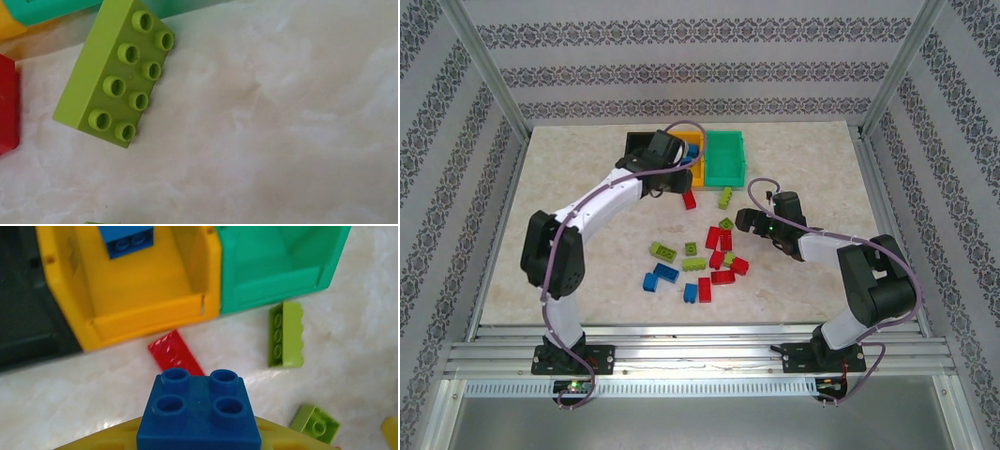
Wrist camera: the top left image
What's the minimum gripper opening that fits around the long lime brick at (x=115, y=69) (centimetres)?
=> 3.6 cm
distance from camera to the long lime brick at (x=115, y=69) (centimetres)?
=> 15.4 cm
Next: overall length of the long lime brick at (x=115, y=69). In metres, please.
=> 0.062 m
